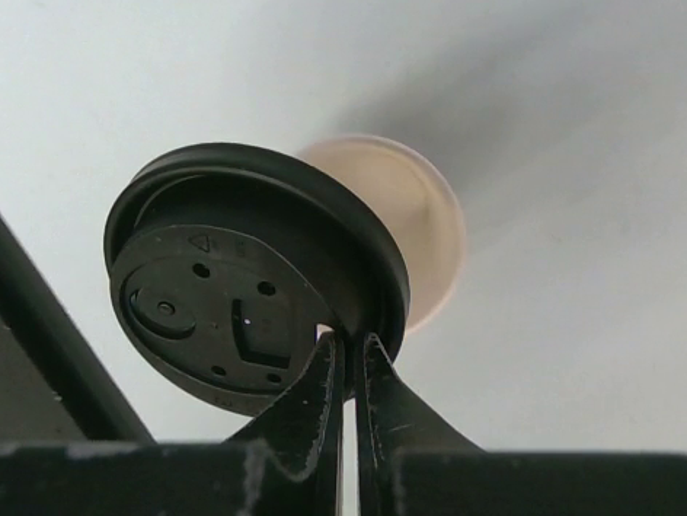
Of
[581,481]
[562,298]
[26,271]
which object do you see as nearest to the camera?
[581,481]

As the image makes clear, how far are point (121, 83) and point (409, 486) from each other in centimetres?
33.9

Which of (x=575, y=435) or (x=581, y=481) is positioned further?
(x=575, y=435)

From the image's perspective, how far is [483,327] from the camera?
32.9 cm

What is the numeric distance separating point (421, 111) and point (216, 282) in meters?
0.197

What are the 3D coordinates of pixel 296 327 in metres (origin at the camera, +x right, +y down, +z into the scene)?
(-0.012, 0.018, 0.145)

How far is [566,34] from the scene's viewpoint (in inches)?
11.30

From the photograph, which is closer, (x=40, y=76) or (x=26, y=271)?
(x=40, y=76)

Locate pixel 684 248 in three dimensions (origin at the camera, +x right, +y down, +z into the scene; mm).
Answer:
(186, -5, 303)

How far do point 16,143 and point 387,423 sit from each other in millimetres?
341

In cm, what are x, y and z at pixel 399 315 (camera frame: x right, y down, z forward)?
(1.5, 1.5, 14.8)

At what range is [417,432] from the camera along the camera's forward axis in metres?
0.081

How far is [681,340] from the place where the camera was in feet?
1.033

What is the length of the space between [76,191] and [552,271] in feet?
0.929

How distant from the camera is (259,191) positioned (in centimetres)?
13.9

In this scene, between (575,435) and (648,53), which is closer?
(648,53)

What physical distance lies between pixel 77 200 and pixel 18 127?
5.4 cm

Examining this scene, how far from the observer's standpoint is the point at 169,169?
0.469ft

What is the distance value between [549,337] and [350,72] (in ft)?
0.611

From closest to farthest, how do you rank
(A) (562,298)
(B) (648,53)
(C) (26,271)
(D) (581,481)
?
1. (D) (581,481)
2. (B) (648,53)
3. (A) (562,298)
4. (C) (26,271)

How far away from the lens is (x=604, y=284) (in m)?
0.314

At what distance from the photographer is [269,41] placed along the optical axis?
1.012 feet

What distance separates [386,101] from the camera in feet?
1.009
